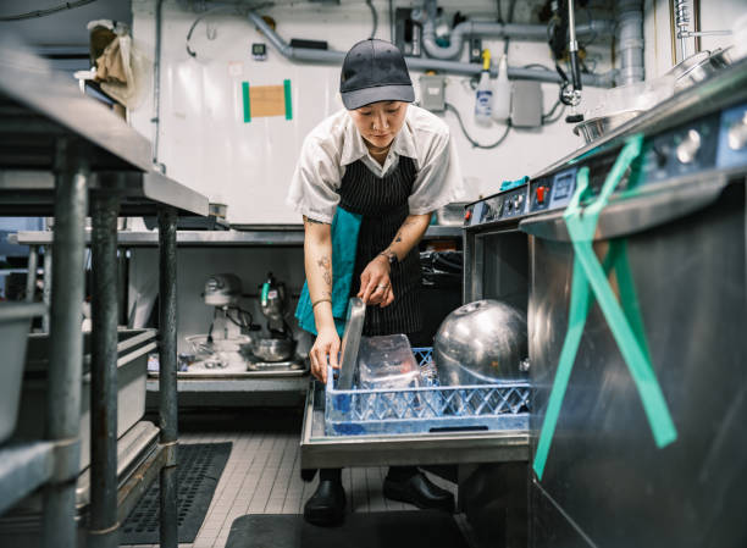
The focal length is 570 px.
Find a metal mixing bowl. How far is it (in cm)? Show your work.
Location: (481, 344)
Opposite edges: (436, 364), (525, 325)
Span in pixels = √((525 - 436)² + (364 - 325)²) = 97 px
Real span ≈ 26.9 cm
Depth = focal length × real span / span in pixels = 570 × 26.9 / 97 = 158.1 cm
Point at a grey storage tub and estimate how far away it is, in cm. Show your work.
Location: (125, 386)
Opposite edges: (21, 408), (147, 366)
Span in pixels = √((147 - 21)² + (408 - 366)²) = 133 px
Real span ≈ 33.9 cm
Depth = focal length × real span / span in pixels = 570 × 33.9 / 133 = 145.3 cm
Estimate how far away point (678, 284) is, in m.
0.976
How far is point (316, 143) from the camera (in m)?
2.103
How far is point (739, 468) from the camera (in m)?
0.875
